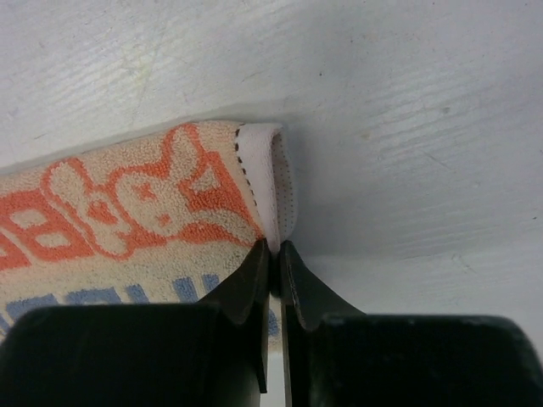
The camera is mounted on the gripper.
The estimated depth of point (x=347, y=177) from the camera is 13 cm.
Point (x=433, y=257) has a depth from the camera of 14 cm.
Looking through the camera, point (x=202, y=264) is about 15 cm away.
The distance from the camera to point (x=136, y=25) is 12 cm.
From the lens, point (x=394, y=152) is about 12 cm away.
